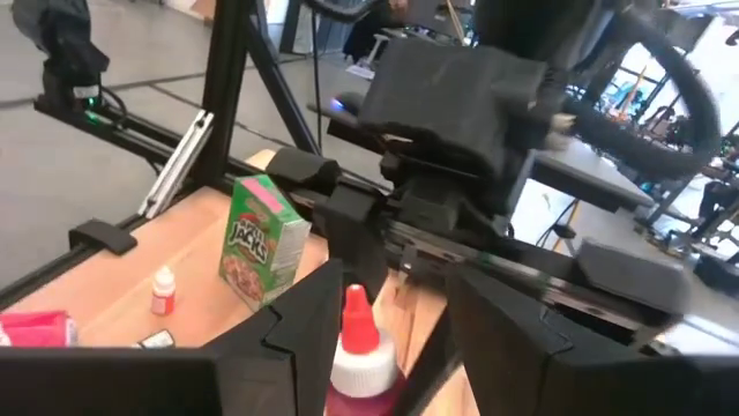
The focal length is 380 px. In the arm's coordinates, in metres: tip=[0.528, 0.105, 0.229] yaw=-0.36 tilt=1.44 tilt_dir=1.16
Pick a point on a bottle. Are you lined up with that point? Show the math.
Bottle: pixel (355, 354)
Spot straight below the gripper: (337, 398)
Offset right in the picture ~ 0.003 m
Offset up in the picture ~ 0.013 m
Picture right, in the arm's axes = (cos(yaw), sin(yaw)) = (cos(-0.36), sin(-0.36)) = (0.936, -0.352)
Picture up, in the arm's axes = (-sin(yaw), cos(yaw)) = (0.352, 0.936)
Move = offset right * picture right + offset up * picture up = 0.003 * (0.936, -0.352) + 0.013 * (0.352, 0.936) = (0.007, 0.011) m
New position = tip + move = (0.528, 0.105) + (0.007, 0.011) = (0.535, 0.116) m
Length of the move = sqrt(0.007**2 + 0.011**2) = 0.013 m
Lined up (within 0.02 m)? 0.013 < 0.02, so yes
